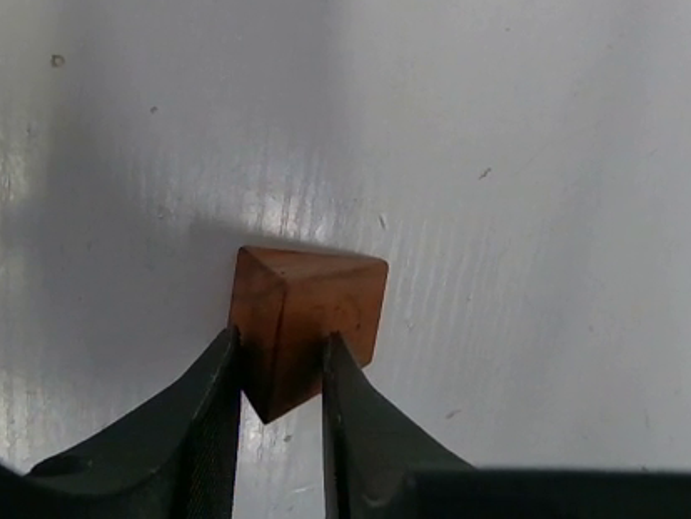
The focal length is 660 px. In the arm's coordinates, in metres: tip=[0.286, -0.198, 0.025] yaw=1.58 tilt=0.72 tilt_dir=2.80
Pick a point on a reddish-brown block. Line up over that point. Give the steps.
Reddish-brown block: at (311, 302)
Going straight down, the gripper lands at: (282, 347)
Offset right in the image ≈ 0.006 m
Offset up in the image ≈ 0.011 m
Image right, in the arm's axes = (cos(yaw), sin(yaw)) = (cos(1.58), sin(1.58)) = (-0.009, 1.000)
Image up, in the arm's axes = (-sin(yaw), cos(yaw)) = (-1.000, -0.009)
Move = offset right × image right + offset up × image up = 0.006 × (-0.009, 1.000) + 0.011 × (-1.000, -0.009) = (-0.011, 0.006) m
Goal = tip + move = (0.286, -0.198) + (-0.011, 0.006) = (0.275, -0.192) m
Length of the move = √((-0.011)² + 0.006²) = 0.013 m
Lined up to begin with (within 0.02 m)? 0.013 < 0.02, so yes
